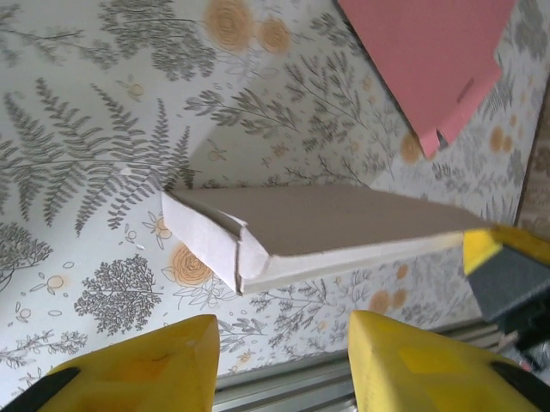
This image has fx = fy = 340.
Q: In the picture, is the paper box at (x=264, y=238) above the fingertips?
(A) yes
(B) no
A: (A)
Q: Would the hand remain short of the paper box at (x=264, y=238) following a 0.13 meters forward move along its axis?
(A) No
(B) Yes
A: (A)
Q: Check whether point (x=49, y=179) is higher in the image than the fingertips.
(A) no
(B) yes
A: (B)
